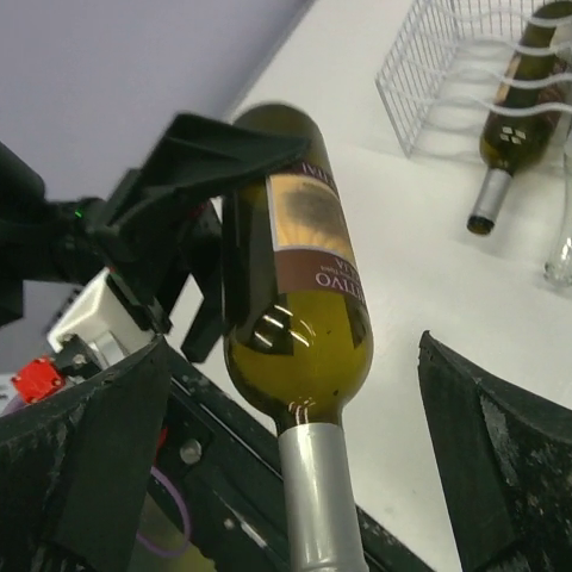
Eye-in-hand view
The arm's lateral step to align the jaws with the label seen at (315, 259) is 0.008 m to the right.
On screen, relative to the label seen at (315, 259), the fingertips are lower.
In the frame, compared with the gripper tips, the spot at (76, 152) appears higher.
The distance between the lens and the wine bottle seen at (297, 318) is 0.205 m.
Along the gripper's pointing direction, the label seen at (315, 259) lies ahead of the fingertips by 0.072 m.
